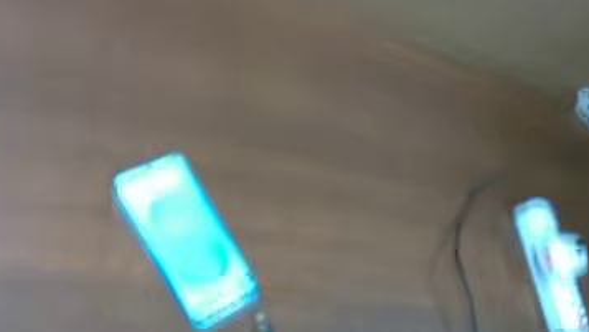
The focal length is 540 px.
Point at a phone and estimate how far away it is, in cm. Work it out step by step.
Pixel: (164, 203)
Opposite edges: (142, 163), (233, 319)
Size in pixels = √((233 − 142)² + (319 − 163)²) = 181 px
Real size ≈ 16.0 cm
Depth = focal length × real size ÷ size in pixels = 540 × 16.0 ÷ 181 = 47.7 cm
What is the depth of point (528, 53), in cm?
80.6
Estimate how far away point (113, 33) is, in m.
0.508
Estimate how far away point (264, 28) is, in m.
0.609
